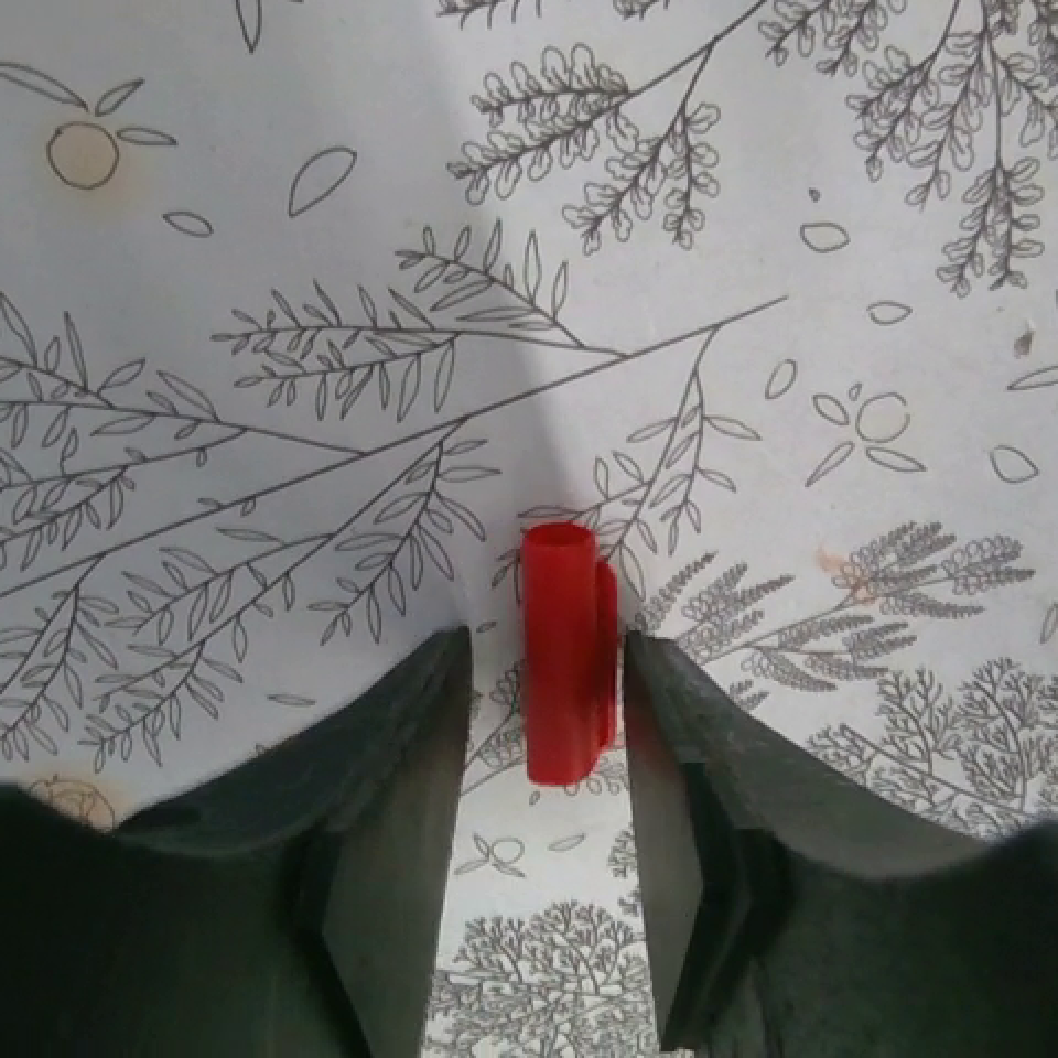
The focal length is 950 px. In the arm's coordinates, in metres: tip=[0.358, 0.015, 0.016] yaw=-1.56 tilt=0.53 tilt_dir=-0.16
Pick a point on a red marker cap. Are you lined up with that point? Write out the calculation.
Red marker cap: pixel (571, 651)
Spot straight below the gripper: (537, 658)
Gap right in the picture ≈ 0.004 m
Gap up in the picture ≈ 0.004 m
Picture right, in the arm's axes = (cos(yaw), sin(yaw)) = (cos(-1.56), sin(-1.56)) = (0.011, -1.000)
Picture up, in the arm's axes = (-sin(yaw), cos(yaw)) = (1.000, 0.011)
Move = gap right × picture right + gap up × picture up = 0.004 × (0.011, -1.000) + 0.004 × (1.000, 0.011) = (0.004, -0.004) m
Goal = tip + move = (0.358, 0.015) + (0.004, -0.004) = (0.362, 0.011) m
Distance to move = √(0.004² + (-0.004)²) = 0.006 m
Lined up (within 0.02 m)? 0.006 < 0.02, so yes
